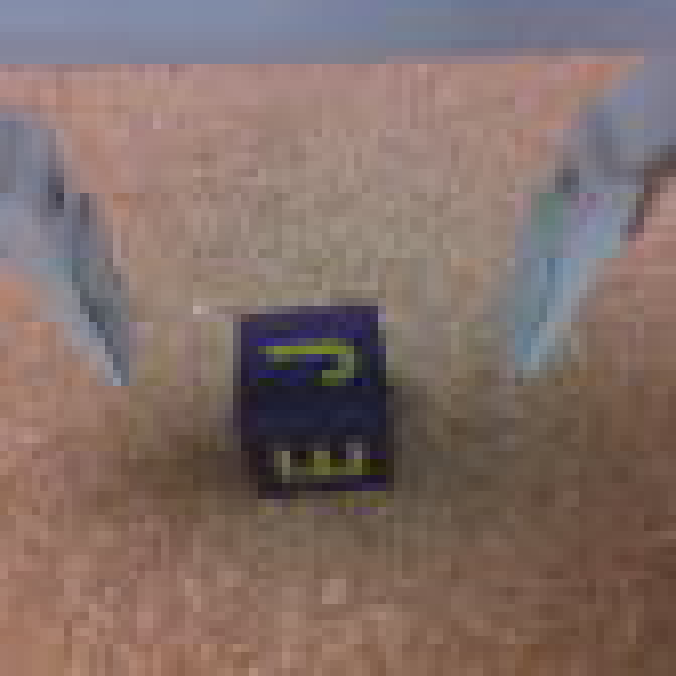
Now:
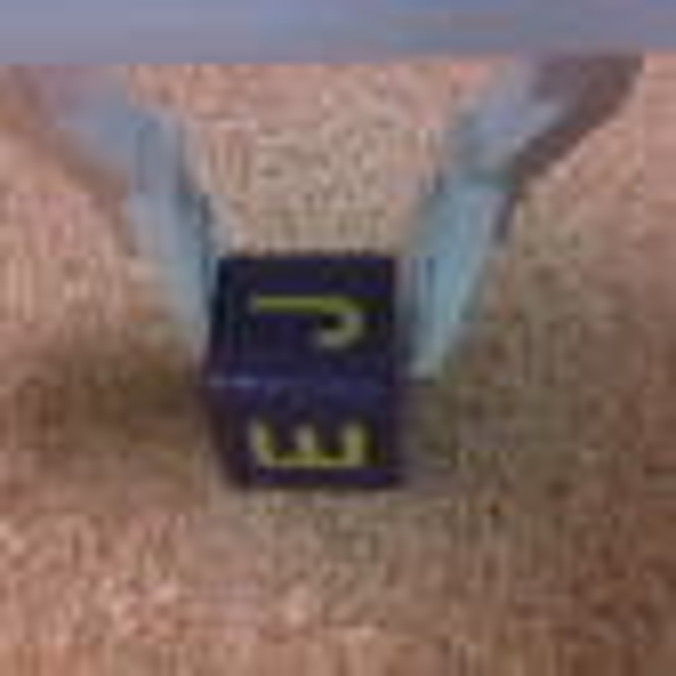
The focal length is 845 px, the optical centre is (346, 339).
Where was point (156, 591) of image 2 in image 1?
[223, 578]
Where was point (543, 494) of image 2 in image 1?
[529, 500]
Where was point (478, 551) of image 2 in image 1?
[476, 544]
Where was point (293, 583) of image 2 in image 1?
[329, 572]
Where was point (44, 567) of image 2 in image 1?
[133, 560]
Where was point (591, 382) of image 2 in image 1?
[570, 406]
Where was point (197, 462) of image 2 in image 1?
[249, 475]
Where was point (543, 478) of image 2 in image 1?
[529, 487]
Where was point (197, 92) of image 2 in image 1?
[233, 150]
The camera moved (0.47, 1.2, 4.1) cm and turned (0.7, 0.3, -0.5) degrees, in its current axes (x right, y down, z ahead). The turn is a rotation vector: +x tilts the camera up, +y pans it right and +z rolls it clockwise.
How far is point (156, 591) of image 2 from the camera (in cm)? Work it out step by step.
Match in image 1: (223, 578)
Lens distortion: small
Corrected for the turn = (223, 578) rotated by (-0.7, -0.3, 0.5) degrees = (216, 588)
Parallax in x = 216 - 156 = 60 px
Pixels from centre = 216 - 346 = -130 px
Depth = (focal length * move right - pixels from centre * move ahead) / parallax = (845 * 0.47 - (-130) * 4.1) / 60 = (397.15 - (-533)) / 60 = 930.15 / 60 = 15.5 cm
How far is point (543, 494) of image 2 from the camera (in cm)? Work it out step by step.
Match in image 1: (529, 500)
Lens distortion: small
Corrected for the turn = (529, 500) rotated by (-0.7, -0.3, 0.5) degrees = (523, 512)
Parallax in x = 523 - 543 = -20 px
Pixels from centre = 523 - 346 = 177 px
Depth = (focal length * move right - pixels from centre * move ahead) / parallax = (845 * 0.47 - 177 * 4.1) / (-20) = (397.15 - 725.7) / (-20) = -328.55 / (-20) = 16.4 cm
